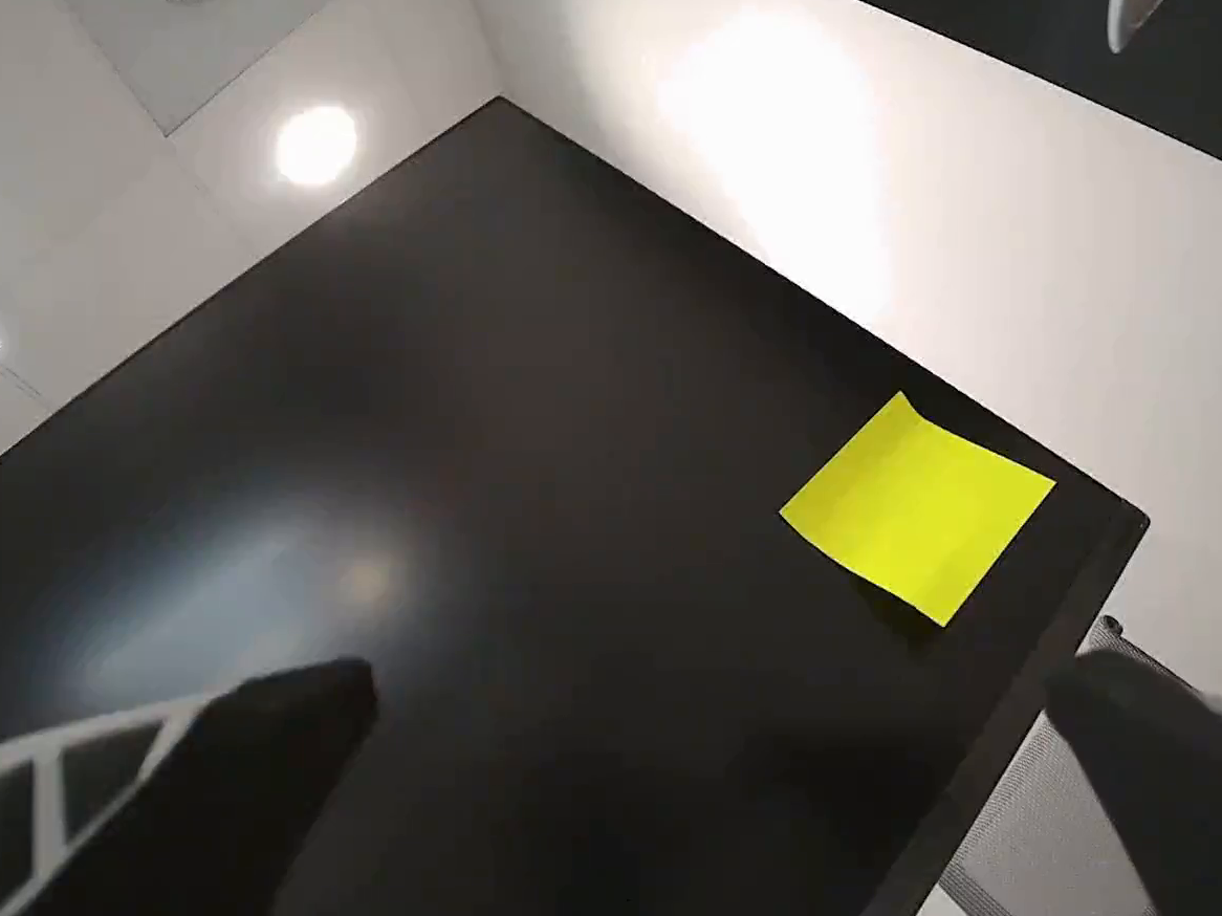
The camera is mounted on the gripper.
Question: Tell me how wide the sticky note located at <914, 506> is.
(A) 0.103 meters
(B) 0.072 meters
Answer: B

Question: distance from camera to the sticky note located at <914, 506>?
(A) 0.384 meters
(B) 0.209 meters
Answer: A

